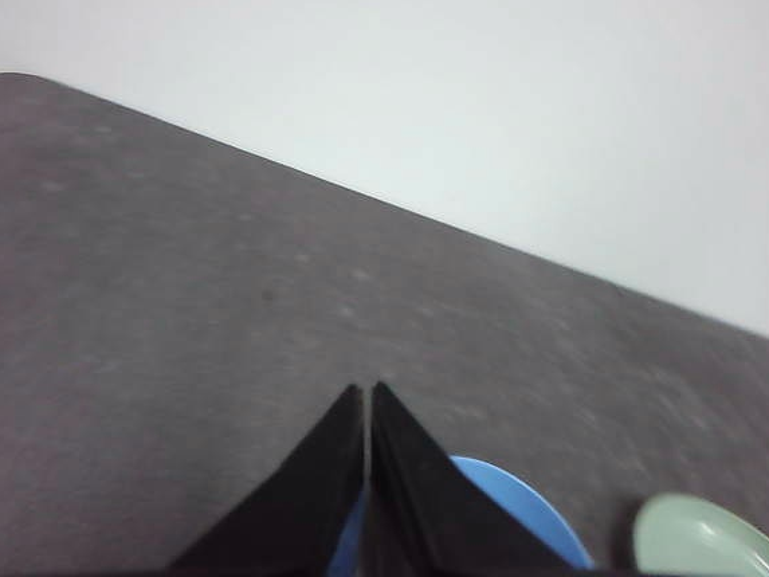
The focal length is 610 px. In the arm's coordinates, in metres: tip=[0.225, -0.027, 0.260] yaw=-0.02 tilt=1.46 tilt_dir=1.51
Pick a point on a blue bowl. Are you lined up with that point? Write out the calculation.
Blue bowl: at (511, 493)
Where the gripper would land if lowered straight down: below the picture
Error right in the picture ≈ 0.177 m
Error up in the picture ≈ 0.191 m
Picture right, in the arm's axes = (cos(yaw), sin(yaw)) = (cos(-0.02), sin(-0.02)) = (1.000, -0.020)
Picture up, in the arm's axes = (-sin(yaw), cos(yaw)) = (0.020, 1.000)
Move = error right * picture right + error up * picture up = 0.177 * (1.000, -0.020) + 0.191 * (0.020, 1.000) = (0.181, 0.187) m
Goal = tip + move = (0.225, -0.027) + (0.181, 0.187) = (0.406, 0.160) m
Distance to move = sqrt(0.181^2 + 0.187^2) = 0.260 m
Lined up (within 0.02 m)? 0.260 >= 0.02, so no
